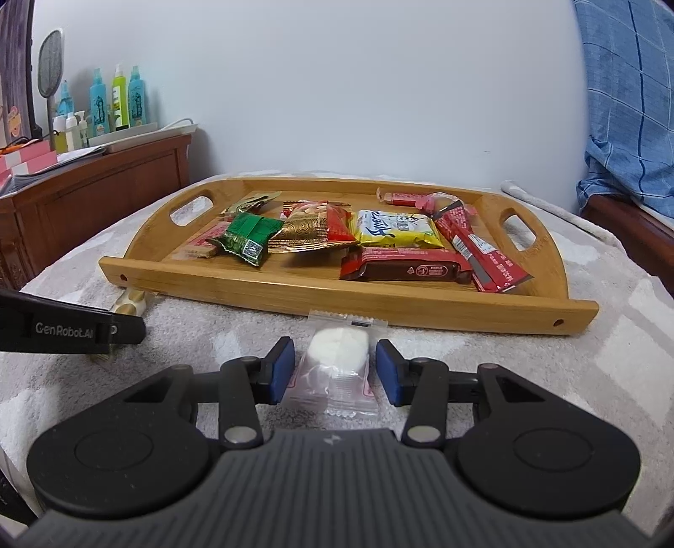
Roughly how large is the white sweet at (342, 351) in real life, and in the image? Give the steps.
Actual span ≈ 2.8 cm
Opposite edges: (307, 351), (368, 351)
Span in the image = 368 − 307 = 61 px
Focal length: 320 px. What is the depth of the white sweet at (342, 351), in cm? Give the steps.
Depth = focal length × actual span ÷ span in the image = 320 × 2.8 ÷ 61 = 14.7 cm
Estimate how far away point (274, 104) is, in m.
0.655
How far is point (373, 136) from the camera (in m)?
0.646
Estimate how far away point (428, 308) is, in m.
0.174
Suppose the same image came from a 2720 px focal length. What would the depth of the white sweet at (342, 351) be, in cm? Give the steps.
Depth = focal length × actual span ÷ span in the image = 2720 × 2.8 ÷ 61 = 124.9 cm
